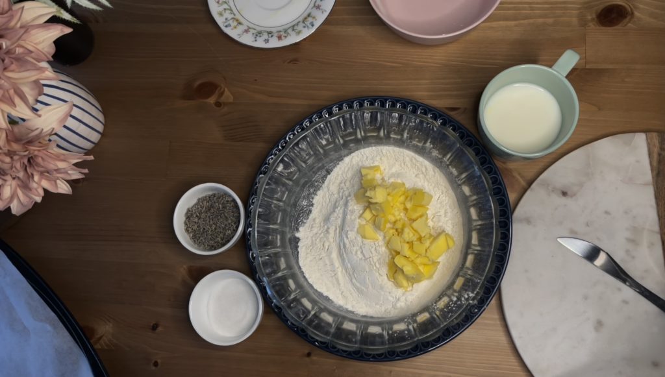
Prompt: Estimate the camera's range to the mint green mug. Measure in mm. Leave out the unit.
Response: 573

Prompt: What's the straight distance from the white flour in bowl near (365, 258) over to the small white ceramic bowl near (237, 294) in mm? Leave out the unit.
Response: 151

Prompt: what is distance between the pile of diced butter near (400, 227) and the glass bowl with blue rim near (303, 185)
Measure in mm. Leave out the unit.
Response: 131

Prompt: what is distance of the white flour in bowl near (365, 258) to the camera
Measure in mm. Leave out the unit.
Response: 570

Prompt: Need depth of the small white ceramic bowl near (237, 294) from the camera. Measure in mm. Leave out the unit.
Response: 606

